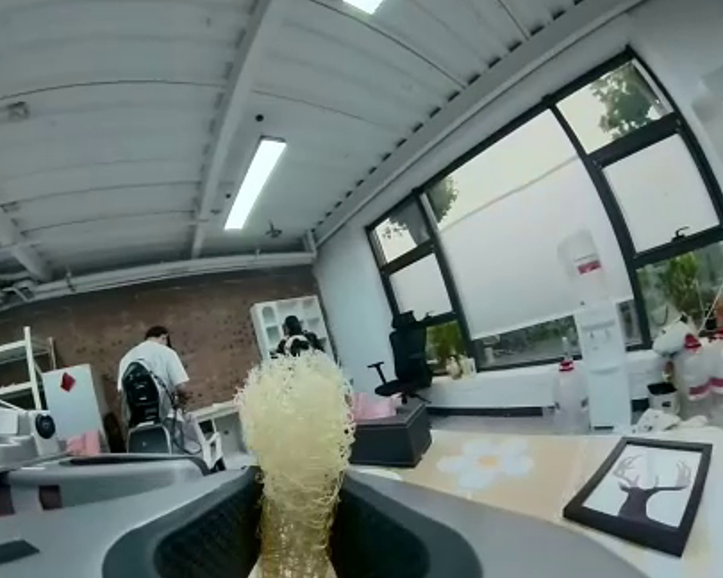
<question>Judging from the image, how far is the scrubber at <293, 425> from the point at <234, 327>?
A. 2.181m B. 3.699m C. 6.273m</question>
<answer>B. 3.699m</answer>
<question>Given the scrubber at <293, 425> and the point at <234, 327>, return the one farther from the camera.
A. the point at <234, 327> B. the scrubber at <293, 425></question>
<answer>A. the point at <234, 327></answer>
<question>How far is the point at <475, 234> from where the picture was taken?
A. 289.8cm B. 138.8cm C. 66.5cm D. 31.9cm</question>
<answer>A. 289.8cm</answer>
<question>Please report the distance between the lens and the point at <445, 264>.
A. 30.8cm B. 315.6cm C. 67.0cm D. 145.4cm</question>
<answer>B. 315.6cm</answer>
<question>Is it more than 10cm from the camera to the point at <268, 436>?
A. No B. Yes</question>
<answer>A. No</answer>
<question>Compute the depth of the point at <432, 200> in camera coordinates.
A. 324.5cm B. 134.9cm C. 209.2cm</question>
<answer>A. 324.5cm</answer>
